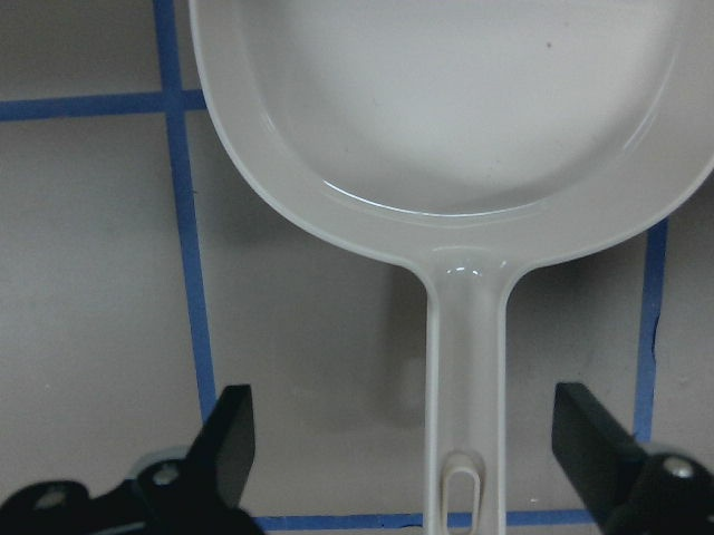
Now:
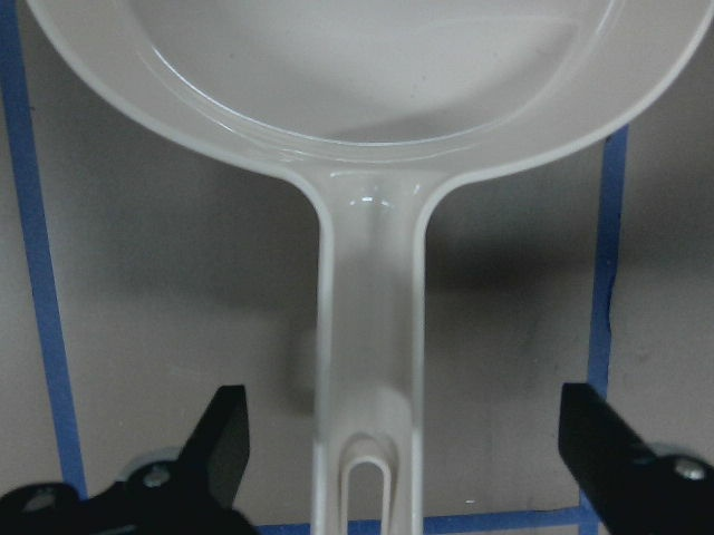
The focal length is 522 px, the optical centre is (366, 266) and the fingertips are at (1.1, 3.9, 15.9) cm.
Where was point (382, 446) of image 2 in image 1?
[473, 459]
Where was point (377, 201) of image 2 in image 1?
[469, 270]
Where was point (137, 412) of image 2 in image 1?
[266, 424]
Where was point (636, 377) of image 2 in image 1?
[678, 400]
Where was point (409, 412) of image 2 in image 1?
[495, 434]
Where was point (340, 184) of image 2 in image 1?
[440, 256]
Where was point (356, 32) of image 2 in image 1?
[443, 128]
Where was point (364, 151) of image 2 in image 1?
[452, 221]
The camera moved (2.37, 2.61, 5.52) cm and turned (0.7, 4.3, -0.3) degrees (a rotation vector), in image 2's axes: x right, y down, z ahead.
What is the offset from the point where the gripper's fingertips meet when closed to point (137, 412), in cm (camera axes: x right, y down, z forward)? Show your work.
Same point in image 1: (266, 424)
Lens distortion: small
Corrected for the turn = (266, 424) rotated by (-0.7, -4.3, 0.3) degrees = (223, 433)
Shift in x = 223 - 137 = 86 px
Pixels from centre = 223 - 366 = -143 px
Depth = (focal length * move right - pixels from centre * move ahead) / shift = (522 * 2.37 - (-143) * 5.52) / 86 = (1237.14 - (-789.36)) / 86 = 2026.5 / 86 = 23.6 cm
Right of the camera = (x - centre x) * depth / focal length = (137 - 366) * 23.6 / 522 = -10.4 cm
Down from the camera = (y - centre y) * depth / focal length = (412 - 266) * 23.6 / 522 = 6.6 cm
From the fingertips = (right, down, depth) - fingertips = (-10.4, 6.6, 23.6) - (1.1, 3.9, 15.9) = (-11.5, 2.7, 7.7) cm
If I closed now, would that point be between the fingertips? no
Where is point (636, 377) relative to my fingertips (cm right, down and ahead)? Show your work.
Same point in image 1: (678, 400)
Lens distortion: small
Corrected for the turn = (678, 400) rotated by (-0.7, -4.3, 0.3) degrees = (627, 403)
Shift in y = 403 - 377 = 26 px
Pixels from centre = 403 - 266 = 137 px
Depth = (focal length * move down - pixels from centre * move ahead) / shift = (522 * 2.61 - 137 * 5.52) / 26 = (1362.42 - 756.24) / 26 = 606.18 / 26 = 23.3 cm
Right of the camera = (x - centre x) * depth / focal length = (636 - 366) * 23.3 / 522 = 12.1 cm
Down from the camera = (y - centre y) * depth / focal length = (377 - 266) * 23.3 / 522 = 5.0 cm
From the fingertips = (right, down, depth) - fingertips = (12.1, 5.0, 23.3) - (1.1, 3.9, 15.9) = (11.0, 1.1, 7.4) cm
If I closed now, would that point be between the fingertips? no
